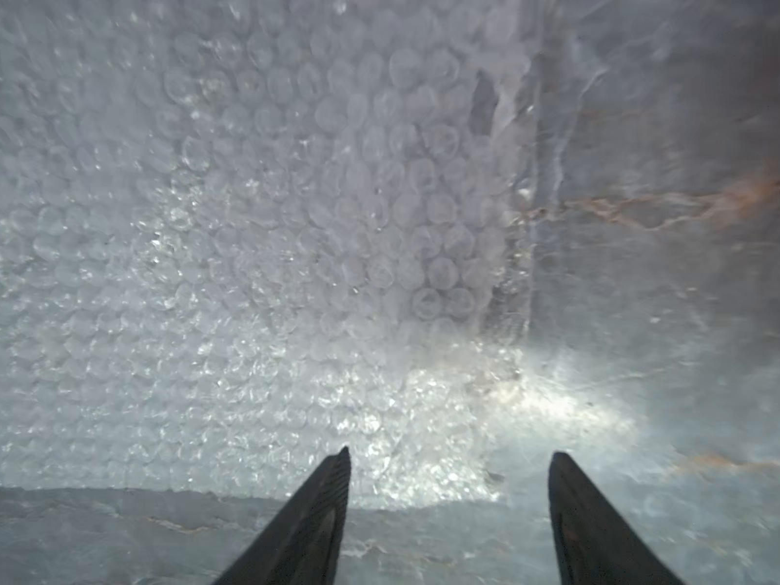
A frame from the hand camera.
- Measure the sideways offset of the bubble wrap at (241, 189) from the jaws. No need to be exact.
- 7 cm left
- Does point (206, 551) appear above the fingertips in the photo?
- No
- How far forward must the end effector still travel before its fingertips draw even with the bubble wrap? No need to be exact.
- 6 cm
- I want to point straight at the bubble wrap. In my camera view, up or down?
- Up
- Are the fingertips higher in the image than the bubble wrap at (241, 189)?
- No
